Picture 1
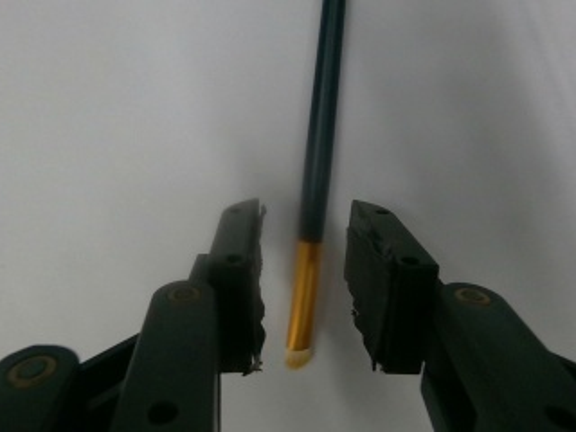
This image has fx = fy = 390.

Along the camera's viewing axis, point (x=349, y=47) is 11.4 cm out.
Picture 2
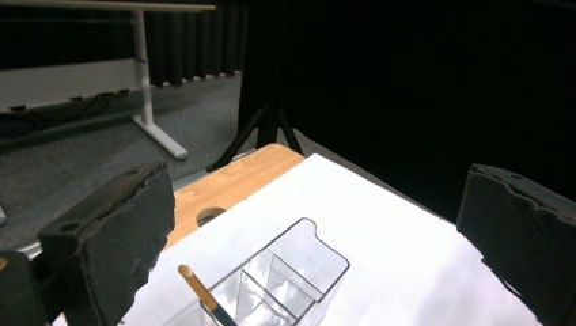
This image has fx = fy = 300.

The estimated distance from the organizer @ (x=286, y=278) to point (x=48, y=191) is 136.3 cm.
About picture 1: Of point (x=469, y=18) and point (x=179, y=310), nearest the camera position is point (x=179, y=310).
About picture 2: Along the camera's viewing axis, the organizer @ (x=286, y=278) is 26.5 cm out.
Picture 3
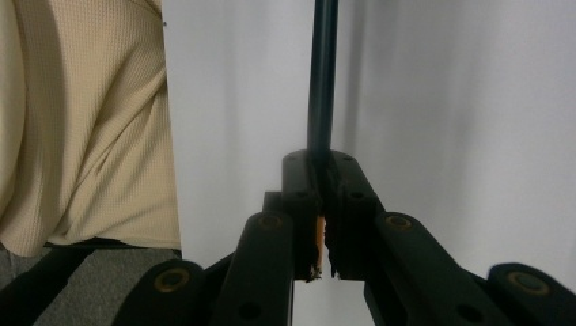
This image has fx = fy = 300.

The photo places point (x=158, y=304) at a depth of 5.2 cm.
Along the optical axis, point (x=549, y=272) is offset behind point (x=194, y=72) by 3.3 cm.
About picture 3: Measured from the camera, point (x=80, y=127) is 22.9 cm away.
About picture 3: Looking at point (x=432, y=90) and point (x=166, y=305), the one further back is point (x=432, y=90).
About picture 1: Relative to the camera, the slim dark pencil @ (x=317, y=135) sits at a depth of 11.6 cm.
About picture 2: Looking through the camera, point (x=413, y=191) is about 123.4 cm away.
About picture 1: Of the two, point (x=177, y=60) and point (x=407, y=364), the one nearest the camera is point (x=407, y=364).
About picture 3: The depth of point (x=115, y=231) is 28.1 cm.
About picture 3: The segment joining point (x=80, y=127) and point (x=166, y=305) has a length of 23.2 cm.
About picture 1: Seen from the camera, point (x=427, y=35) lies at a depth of 11.3 cm.
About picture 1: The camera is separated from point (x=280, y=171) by 12.0 cm.
